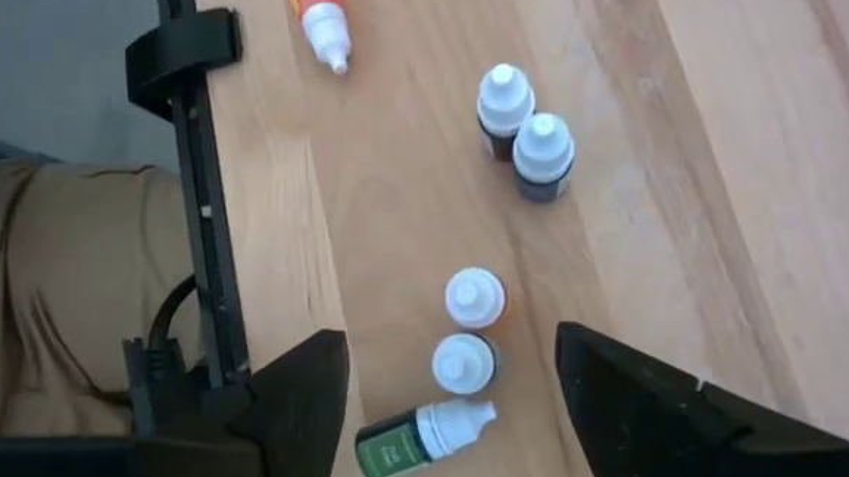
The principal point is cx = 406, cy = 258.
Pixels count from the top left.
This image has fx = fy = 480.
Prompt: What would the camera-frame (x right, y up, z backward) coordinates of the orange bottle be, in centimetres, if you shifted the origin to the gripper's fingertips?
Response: (-4.3, 10.4, -7.7)

